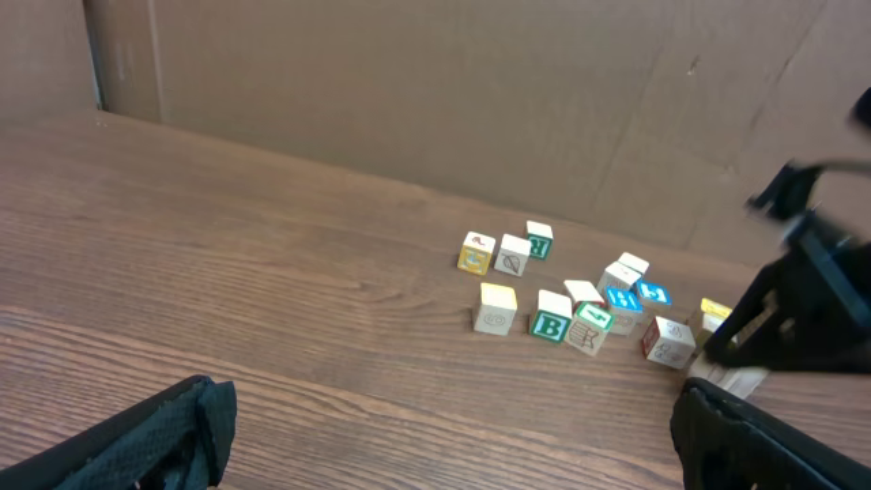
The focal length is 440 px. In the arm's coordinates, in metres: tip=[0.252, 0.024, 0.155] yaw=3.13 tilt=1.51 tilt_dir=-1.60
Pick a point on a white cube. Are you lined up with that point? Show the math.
White cube: pixel (667, 342)
Going straight down, the gripper lands: below the picture
Offset right in the picture ≈ 0.234 m
Offset up in the picture ≈ 0.222 m
Picture right, in the arm's axes = (cos(yaw), sin(yaw)) = (cos(3.13), sin(3.13)) = (-1.000, 0.012)
Picture up, in the arm's axes = (-sin(yaw), cos(yaw)) = (-0.012, -1.000)
Move = offset right × picture right + offset up × picture up = 0.234 × (-1.000, 0.012) + 0.222 × (-0.012, -1.000) = (-0.237, -0.219) m
Goal = tip + move = (0.252, 0.024) + (-0.237, -0.219) = (0.015, -0.195) m
Distance to move = √((-0.237)² + (-0.219)²) = 0.323 m
Lined up (within 0.02 m)? 0.323 ≥ 0.02, so no
